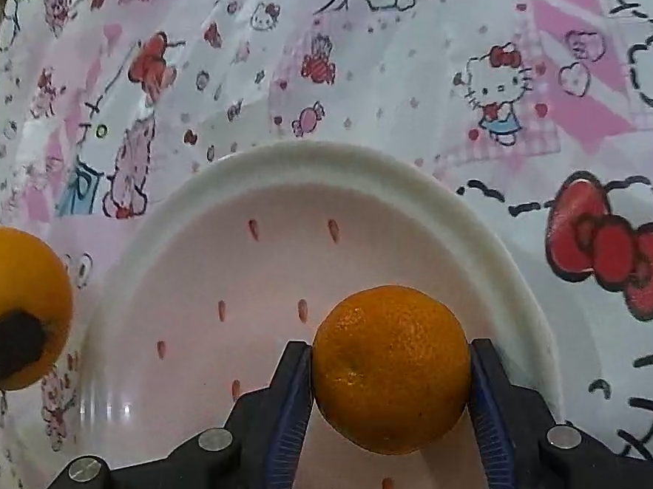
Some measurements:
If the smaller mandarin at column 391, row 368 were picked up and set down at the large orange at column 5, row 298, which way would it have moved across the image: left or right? left
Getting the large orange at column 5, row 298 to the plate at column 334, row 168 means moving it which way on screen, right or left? right
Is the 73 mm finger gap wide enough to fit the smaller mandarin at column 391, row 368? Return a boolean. True
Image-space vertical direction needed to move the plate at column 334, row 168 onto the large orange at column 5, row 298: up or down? down
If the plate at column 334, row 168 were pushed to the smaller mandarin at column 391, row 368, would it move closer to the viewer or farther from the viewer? closer
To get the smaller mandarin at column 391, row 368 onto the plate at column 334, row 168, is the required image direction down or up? up
